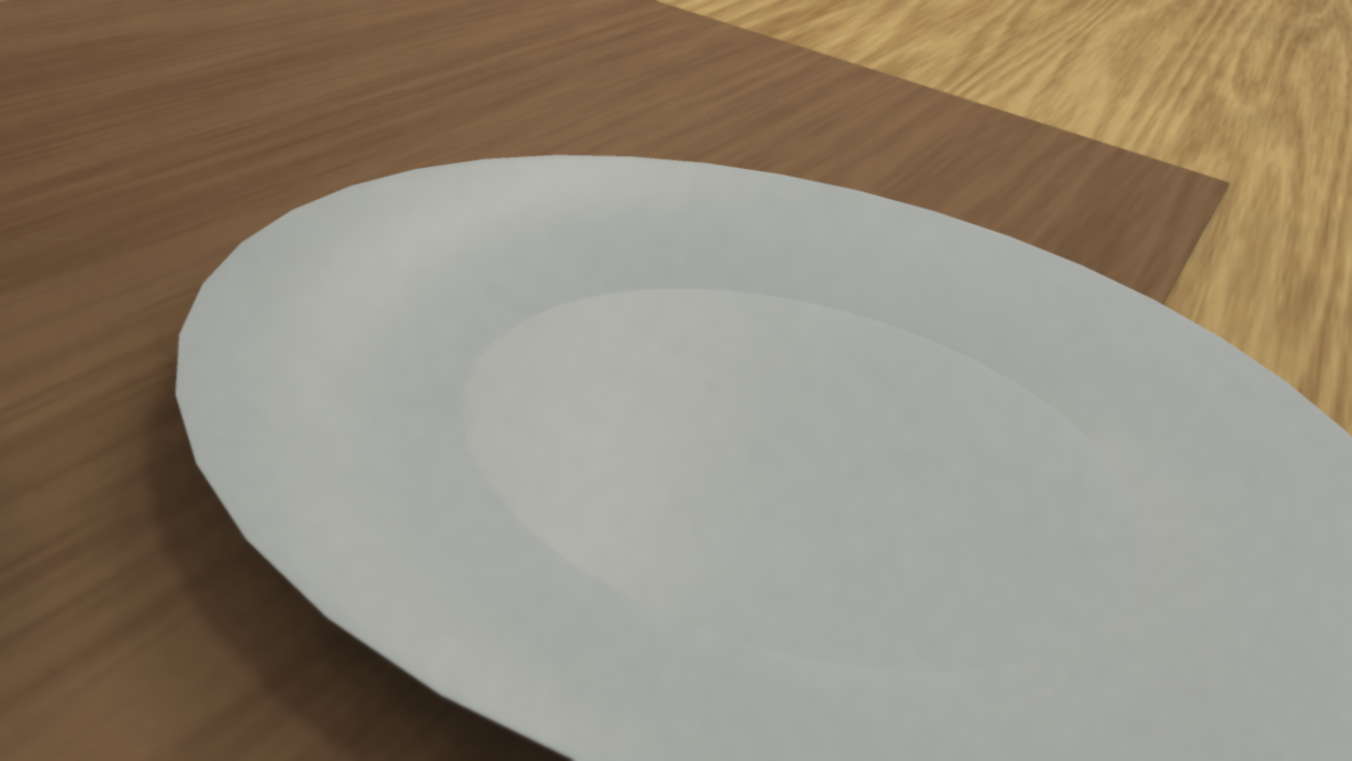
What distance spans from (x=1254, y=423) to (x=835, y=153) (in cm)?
18.2

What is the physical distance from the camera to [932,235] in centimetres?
35.9

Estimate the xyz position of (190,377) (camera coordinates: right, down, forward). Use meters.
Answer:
(-0.078, -0.001, 0.232)

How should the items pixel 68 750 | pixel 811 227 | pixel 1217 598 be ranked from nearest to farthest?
pixel 68 750 < pixel 1217 598 < pixel 811 227

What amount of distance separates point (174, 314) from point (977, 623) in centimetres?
16.3

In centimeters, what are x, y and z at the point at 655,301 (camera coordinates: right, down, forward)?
(-0.5, -1.7, 31.9)

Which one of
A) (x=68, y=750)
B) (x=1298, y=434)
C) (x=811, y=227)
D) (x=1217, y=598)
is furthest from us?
(x=811, y=227)

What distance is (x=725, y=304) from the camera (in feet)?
1.066

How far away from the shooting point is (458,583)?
20.6cm

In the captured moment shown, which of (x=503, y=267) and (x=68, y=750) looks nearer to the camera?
(x=68, y=750)

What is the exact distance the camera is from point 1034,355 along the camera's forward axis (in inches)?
12.75

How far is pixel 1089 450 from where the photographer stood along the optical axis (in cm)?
29.6

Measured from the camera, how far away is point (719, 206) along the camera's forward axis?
0.353 m

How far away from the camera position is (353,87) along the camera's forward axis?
418 mm

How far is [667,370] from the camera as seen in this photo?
292mm

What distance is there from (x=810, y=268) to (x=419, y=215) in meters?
0.093

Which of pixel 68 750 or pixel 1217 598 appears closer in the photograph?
pixel 68 750

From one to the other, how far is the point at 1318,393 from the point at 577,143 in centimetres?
20.7

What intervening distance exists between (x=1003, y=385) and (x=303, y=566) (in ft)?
0.565

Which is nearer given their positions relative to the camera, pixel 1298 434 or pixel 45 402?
pixel 45 402

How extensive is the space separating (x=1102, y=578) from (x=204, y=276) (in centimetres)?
18.6

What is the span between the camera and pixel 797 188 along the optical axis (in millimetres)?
366

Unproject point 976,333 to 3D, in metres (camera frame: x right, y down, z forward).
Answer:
(0.069, -0.011, 0.330)
